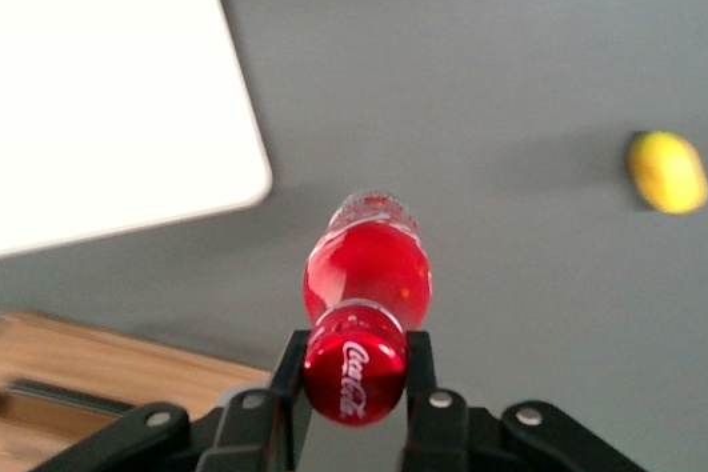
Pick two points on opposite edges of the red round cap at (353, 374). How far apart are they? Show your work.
Real size ~ 3.1 cm
Opposite edges: (342, 422), (370, 301)
Size in pixels = sqrt((370 - 342)**2 + (422 - 301)**2) = 124 px
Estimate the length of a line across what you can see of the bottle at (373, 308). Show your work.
Real size ~ 4.4 cm
Opposite edges: (306, 308), (427, 308)
Size in pixels = 427 - 306 = 121 px
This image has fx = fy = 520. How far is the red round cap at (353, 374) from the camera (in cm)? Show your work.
Depth = focal length * real size / size in pixels = 520 * 3.1 / 124 = 13.0 cm
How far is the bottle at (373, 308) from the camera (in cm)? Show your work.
Depth = focal length * real size / size in pixels = 520 * 4.4 / 121 = 18.9 cm
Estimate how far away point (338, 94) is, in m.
0.48
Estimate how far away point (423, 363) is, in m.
0.13
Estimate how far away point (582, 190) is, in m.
0.52
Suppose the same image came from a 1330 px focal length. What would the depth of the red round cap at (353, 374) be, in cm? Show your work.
Depth = focal length * real size / size in pixels = 1330 * 3.1 / 124 = 33.2 cm
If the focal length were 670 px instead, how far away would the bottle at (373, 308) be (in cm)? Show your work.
Depth = focal length * real size / size in pixels = 670 * 4.4 / 121 = 24.4 cm
